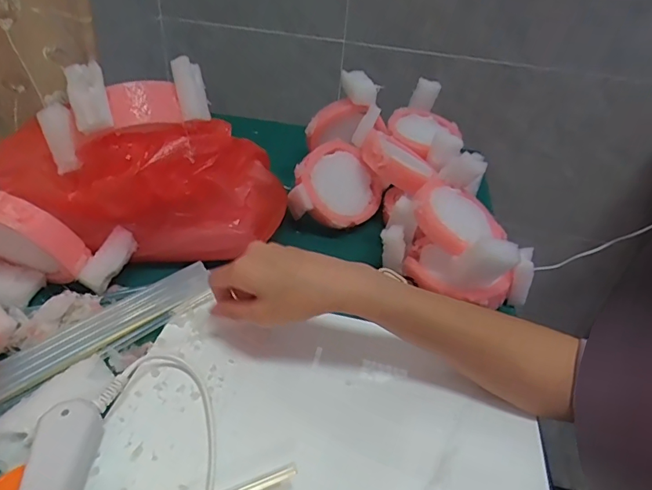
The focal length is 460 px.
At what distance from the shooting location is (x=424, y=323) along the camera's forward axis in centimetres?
32.2

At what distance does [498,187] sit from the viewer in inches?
43.27

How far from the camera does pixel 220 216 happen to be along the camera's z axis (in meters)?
0.446

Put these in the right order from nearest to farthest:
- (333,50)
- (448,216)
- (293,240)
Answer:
(448,216), (293,240), (333,50)

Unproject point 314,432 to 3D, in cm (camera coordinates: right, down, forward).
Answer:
(-0.8, 12.8, 31.8)

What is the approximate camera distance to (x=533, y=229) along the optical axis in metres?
1.194

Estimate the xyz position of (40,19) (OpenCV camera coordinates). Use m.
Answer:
(-0.383, -0.303, 0.625)

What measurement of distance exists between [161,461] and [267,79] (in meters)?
0.940

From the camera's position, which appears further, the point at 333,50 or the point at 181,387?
the point at 333,50

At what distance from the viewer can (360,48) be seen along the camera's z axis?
1.023 meters

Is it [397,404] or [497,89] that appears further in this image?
[497,89]

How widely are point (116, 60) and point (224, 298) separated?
0.871m

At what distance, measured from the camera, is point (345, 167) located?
523 millimetres

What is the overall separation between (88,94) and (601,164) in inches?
40.38

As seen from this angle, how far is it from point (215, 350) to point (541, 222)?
3.373 ft

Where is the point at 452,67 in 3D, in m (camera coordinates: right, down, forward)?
(0.268, -0.376, 0.984)

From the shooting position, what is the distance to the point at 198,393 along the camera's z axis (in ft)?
1.106

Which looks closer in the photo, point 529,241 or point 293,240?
point 293,240

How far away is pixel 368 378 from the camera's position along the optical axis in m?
0.355

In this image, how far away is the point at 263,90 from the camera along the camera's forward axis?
43.49 inches

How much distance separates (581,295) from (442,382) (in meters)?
1.066

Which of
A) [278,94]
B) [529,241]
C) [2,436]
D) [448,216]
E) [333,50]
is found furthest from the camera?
[529,241]

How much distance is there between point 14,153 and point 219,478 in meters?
0.381
